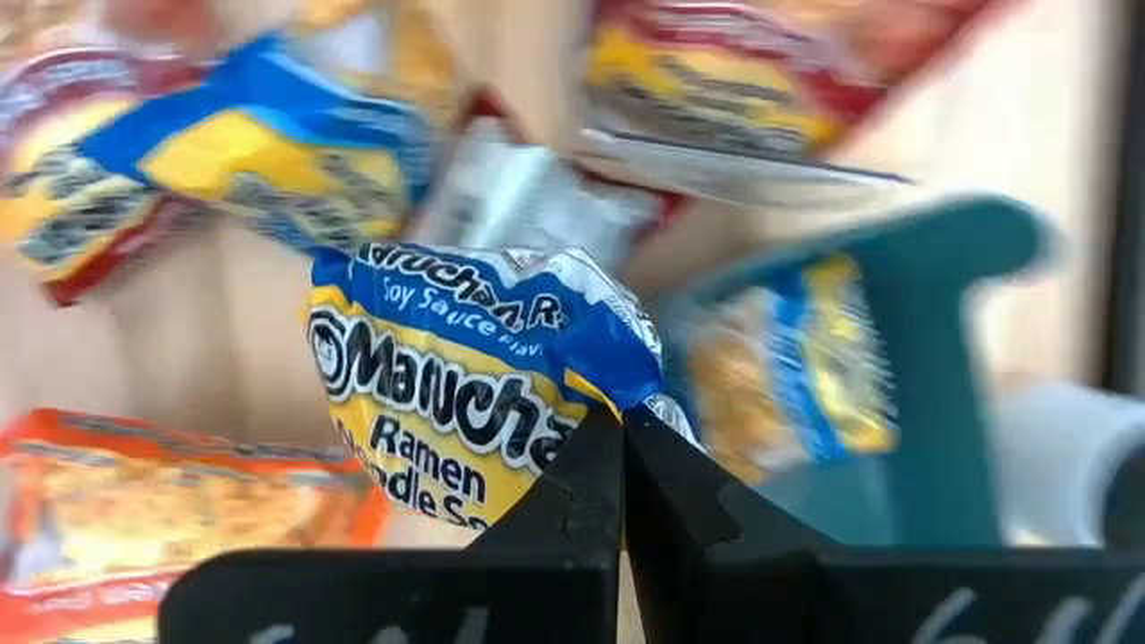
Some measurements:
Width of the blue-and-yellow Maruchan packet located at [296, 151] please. 5.1 cm
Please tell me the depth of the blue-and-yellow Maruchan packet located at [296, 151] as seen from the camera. 17.3 cm
